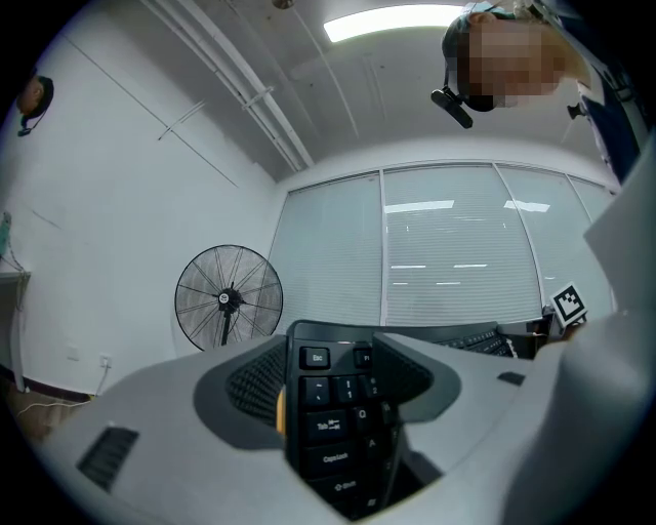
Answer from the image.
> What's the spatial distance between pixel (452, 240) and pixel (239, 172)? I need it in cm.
Roughly 193.0 centimetres in a straight line.
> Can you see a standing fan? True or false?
true
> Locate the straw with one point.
I don't see any straw in this image.
